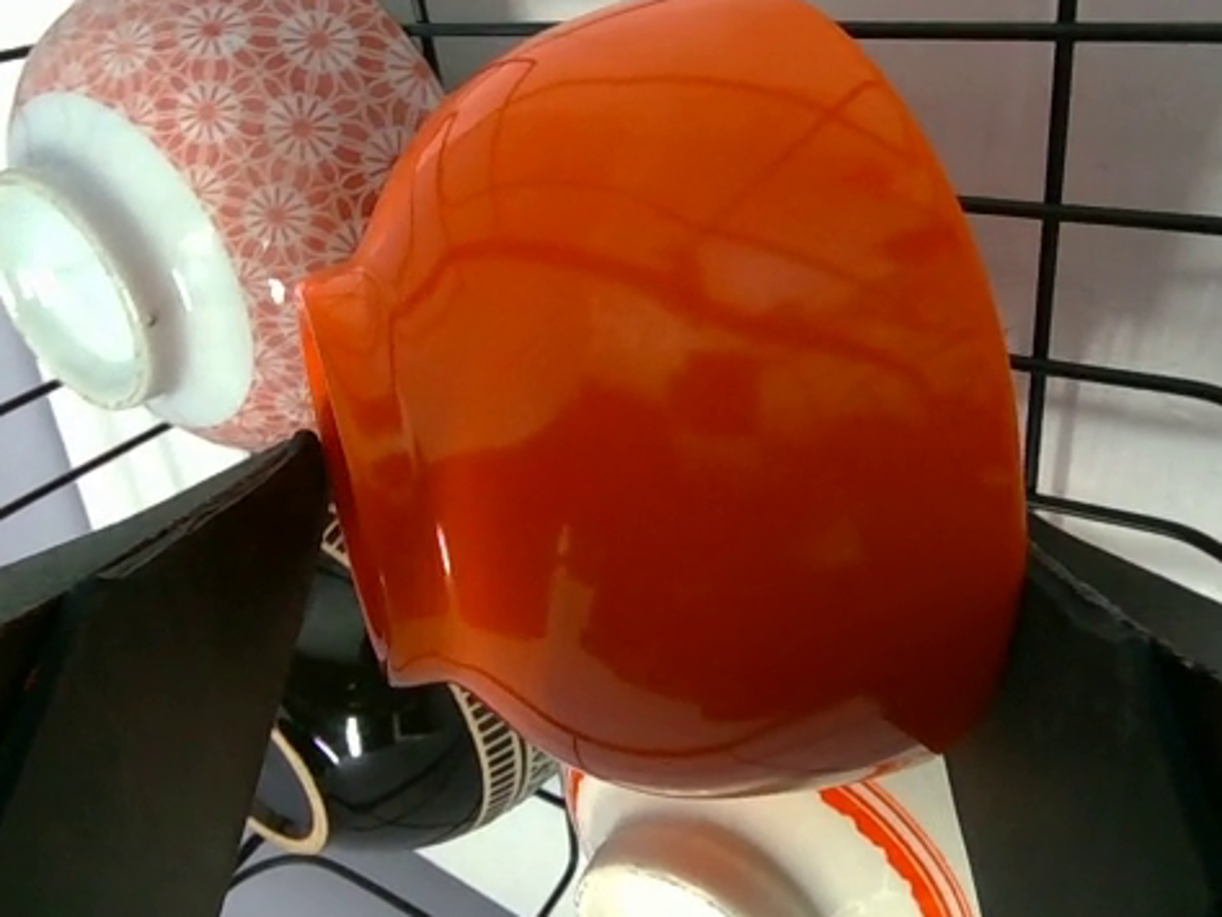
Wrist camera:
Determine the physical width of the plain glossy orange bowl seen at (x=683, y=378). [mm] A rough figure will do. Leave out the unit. 71
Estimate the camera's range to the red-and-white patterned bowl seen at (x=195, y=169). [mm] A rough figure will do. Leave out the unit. 175
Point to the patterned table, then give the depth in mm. No patterned table visible
